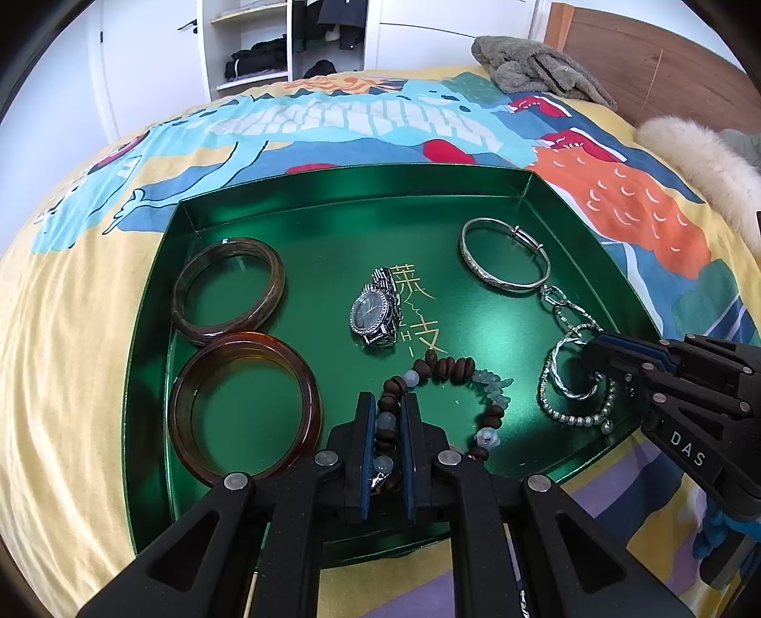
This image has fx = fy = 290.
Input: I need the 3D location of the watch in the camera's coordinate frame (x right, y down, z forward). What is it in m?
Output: -0.005, -0.007, 0.144
